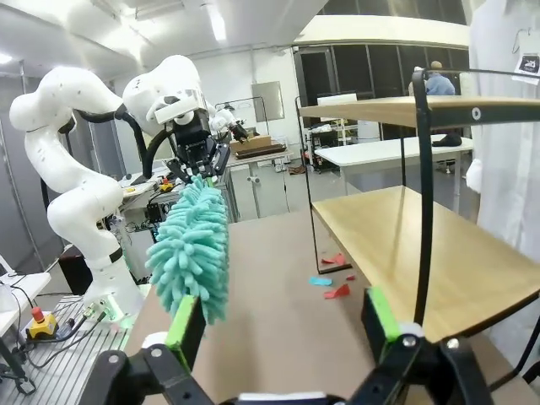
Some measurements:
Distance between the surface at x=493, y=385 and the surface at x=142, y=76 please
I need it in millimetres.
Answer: It comes to 836 mm.
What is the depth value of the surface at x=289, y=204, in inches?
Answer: It's about 146.7 in away.
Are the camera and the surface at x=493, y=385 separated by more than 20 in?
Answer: No
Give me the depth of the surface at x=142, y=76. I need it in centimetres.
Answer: It's about 58.2 cm away.
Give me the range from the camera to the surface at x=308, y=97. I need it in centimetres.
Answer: It's roughly 576.9 cm from the lens.
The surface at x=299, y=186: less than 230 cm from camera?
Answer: No
